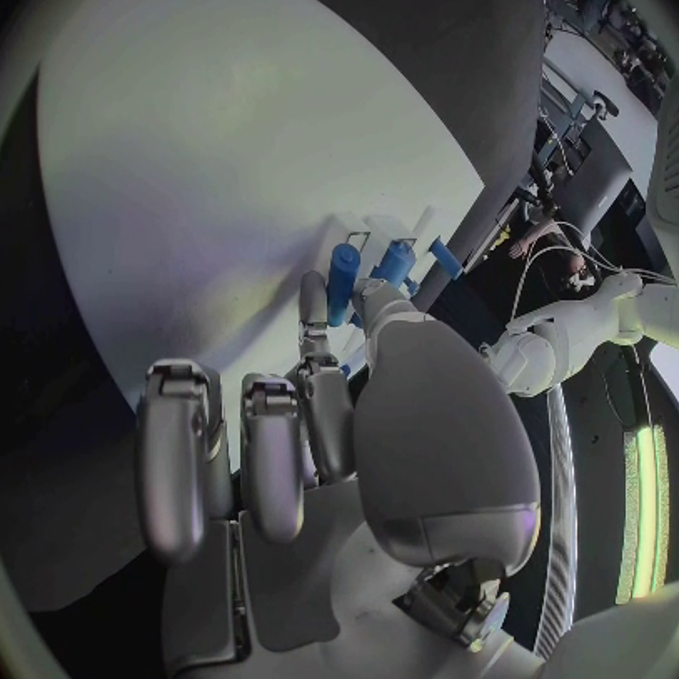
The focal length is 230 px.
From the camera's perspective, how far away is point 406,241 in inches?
5.64

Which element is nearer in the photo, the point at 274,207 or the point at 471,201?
the point at 274,207

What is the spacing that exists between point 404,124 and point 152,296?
128 mm

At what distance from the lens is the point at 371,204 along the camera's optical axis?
123 millimetres

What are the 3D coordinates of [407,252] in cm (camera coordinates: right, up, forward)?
(4.5, 4.7, 14.2)

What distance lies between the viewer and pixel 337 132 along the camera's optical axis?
0.251 ft

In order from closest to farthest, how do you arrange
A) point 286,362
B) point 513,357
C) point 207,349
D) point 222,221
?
point 222,221 < point 207,349 < point 286,362 < point 513,357

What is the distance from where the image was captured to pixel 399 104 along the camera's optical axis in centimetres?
8.2

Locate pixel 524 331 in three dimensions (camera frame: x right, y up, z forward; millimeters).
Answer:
(302, 14, 292)

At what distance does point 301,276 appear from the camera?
0.126 metres

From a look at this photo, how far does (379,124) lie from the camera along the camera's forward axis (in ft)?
0.279

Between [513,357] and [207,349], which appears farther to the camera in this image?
[513,357]

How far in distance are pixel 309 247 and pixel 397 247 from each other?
0.058 metres

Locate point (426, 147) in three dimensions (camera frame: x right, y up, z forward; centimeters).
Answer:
(5.3, 9.8, 11.7)

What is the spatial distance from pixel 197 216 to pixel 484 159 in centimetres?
28.1

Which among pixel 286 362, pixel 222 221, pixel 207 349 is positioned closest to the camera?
pixel 222 221

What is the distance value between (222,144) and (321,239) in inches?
2.69

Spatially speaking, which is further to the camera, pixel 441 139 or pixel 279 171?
pixel 441 139

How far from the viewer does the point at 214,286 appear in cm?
8.6

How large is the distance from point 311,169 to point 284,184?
0.012 m

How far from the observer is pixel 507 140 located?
20.0 cm

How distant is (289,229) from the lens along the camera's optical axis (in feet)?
0.316
